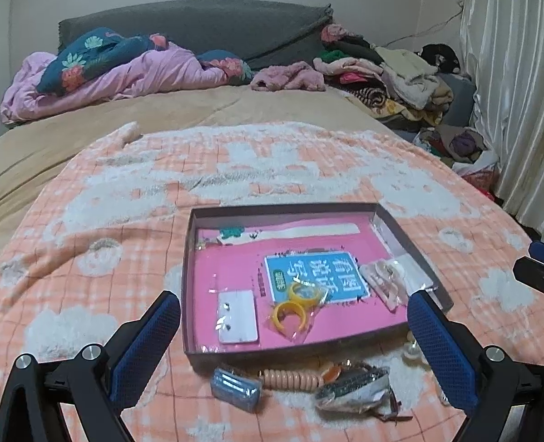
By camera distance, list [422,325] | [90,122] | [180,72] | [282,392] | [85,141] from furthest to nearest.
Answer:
[180,72]
[90,122]
[85,141]
[282,392]
[422,325]

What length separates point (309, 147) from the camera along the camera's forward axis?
28.82 inches

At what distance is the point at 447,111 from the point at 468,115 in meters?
0.191

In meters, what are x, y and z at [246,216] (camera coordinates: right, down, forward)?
(-0.038, -0.007, 0.417)

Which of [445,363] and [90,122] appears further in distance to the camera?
[90,122]

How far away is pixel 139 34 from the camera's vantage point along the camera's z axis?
1.508m

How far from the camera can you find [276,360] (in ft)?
0.805

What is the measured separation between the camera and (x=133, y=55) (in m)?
1.192

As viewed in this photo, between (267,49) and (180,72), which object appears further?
(267,49)

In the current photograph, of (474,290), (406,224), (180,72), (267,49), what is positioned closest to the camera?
(474,290)

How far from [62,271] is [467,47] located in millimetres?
2333

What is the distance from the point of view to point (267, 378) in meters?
0.232

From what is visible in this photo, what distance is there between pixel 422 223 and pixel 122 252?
1.648ft

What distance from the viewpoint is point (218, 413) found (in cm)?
20.9

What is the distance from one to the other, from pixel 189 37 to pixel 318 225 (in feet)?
6.179

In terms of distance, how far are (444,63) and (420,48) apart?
0.339 m

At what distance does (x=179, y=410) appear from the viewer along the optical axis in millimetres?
205

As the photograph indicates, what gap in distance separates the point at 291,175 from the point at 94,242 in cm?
40.4

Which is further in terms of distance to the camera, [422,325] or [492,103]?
[492,103]

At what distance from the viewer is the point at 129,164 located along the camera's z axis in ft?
1.901

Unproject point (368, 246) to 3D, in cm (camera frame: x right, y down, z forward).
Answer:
(14.8, 3.9, 41.1)

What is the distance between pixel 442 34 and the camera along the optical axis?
1.555m

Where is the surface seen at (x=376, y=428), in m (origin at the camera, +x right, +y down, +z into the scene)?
(0.096, 0.202, 0.201)
